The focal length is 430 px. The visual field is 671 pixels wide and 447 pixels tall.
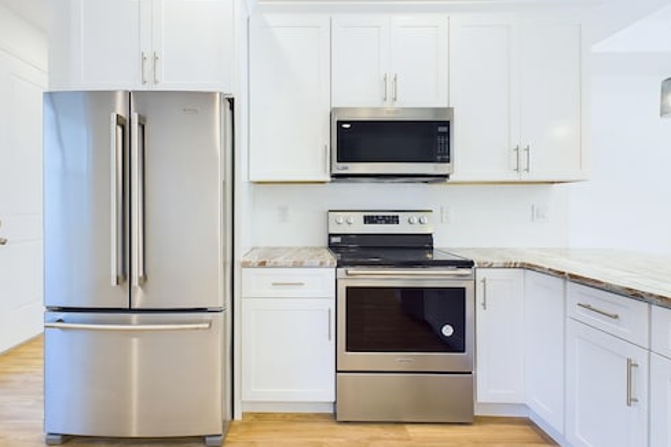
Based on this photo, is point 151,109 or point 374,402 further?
point 374,402

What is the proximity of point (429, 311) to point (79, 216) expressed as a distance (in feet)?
6.06

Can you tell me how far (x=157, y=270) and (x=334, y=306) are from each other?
949 millimetres

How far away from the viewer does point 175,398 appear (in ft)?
6.68

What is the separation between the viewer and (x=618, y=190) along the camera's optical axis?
182 inches

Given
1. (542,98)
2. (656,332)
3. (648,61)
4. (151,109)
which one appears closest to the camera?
(656,332)

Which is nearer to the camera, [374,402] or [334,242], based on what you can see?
[374,402]

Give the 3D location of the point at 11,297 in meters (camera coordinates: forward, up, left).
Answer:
(3.29, -0.60, 2.62)

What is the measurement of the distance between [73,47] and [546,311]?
111 inches

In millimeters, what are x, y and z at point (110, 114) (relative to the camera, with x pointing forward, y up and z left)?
(1943, 509, 1056)

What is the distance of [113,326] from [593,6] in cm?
329

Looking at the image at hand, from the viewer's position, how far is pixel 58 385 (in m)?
2.00

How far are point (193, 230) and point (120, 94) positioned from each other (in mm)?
732

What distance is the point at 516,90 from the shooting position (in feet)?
9.21

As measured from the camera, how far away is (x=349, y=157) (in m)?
2.65

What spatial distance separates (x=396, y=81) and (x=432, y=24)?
41 cm

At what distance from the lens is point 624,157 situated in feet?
15.3

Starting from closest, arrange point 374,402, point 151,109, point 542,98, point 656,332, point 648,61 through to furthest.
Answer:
point 656,332 → point 151,109 → point 374,402 → point 542,98 → point 648,61

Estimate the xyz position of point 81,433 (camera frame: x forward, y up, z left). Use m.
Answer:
(2.00, -1.02, 1.23)

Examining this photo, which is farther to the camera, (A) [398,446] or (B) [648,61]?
(B) [648,61]

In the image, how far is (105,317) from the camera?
1999 millimetres

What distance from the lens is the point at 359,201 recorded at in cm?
304

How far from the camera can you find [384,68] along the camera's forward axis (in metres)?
2.72
